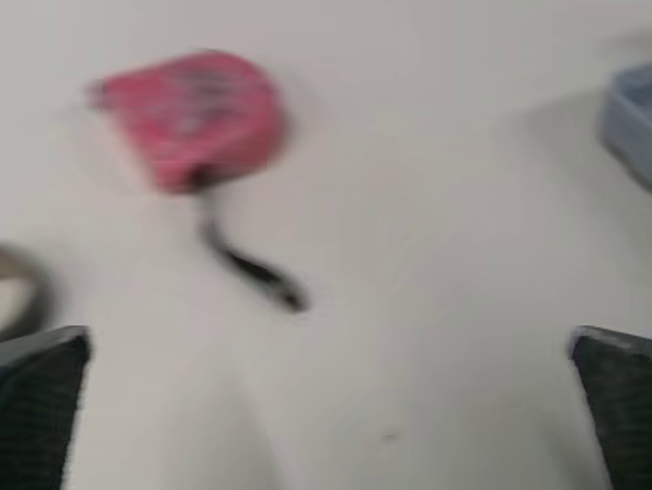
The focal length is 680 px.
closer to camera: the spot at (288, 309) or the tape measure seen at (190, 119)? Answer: The spot at (288, 309)
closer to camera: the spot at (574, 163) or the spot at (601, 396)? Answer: The spot at (601, 396)
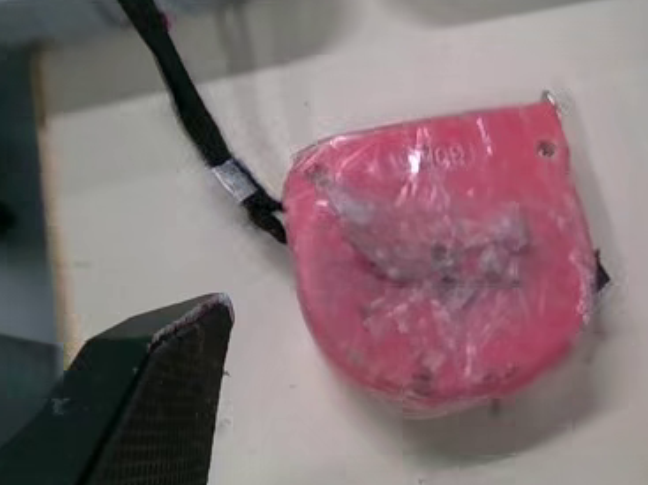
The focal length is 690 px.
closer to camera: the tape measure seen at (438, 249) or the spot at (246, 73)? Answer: The tape measure seen at (438, 249)
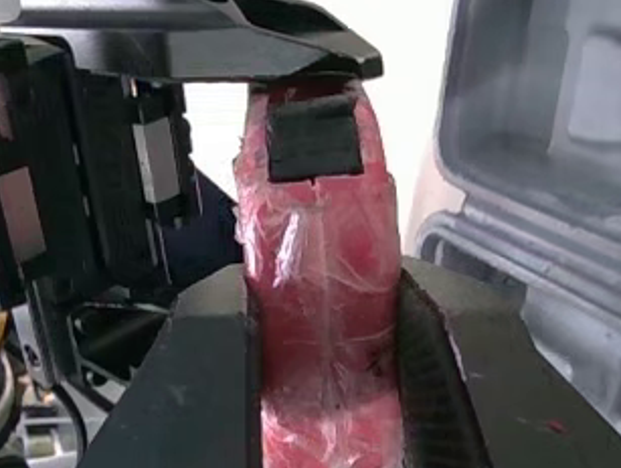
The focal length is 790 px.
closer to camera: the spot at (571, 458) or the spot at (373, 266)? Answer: The spot at (571, 458)
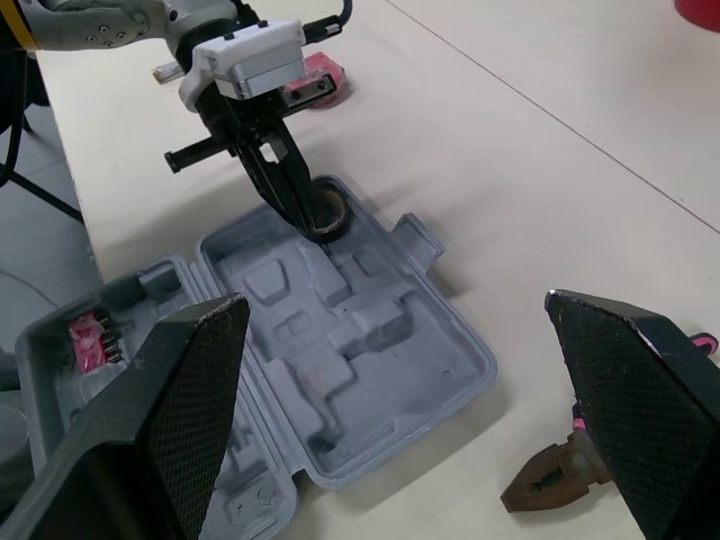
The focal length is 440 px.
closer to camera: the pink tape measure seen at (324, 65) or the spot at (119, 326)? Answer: The spot at (119, 326)
